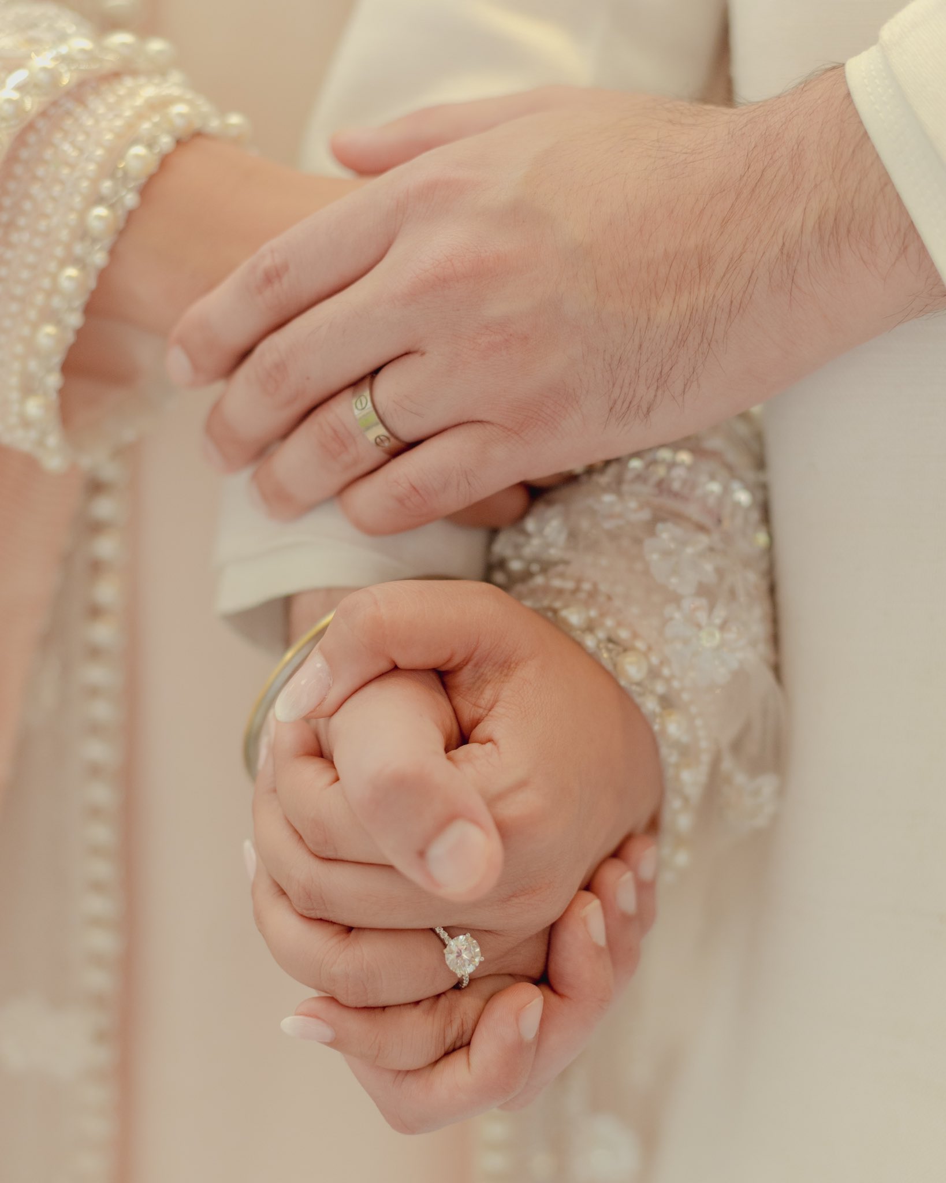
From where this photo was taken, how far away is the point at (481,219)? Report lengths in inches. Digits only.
15.5
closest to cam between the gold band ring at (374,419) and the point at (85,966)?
gold band ring at (374,419)
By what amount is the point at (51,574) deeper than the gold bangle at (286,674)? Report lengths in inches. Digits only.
3.3
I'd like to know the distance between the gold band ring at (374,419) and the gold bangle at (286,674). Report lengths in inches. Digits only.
2.8
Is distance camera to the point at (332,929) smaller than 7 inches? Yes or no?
no
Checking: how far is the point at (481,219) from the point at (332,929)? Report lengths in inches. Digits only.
7.1
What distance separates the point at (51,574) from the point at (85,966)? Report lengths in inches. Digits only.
5.0
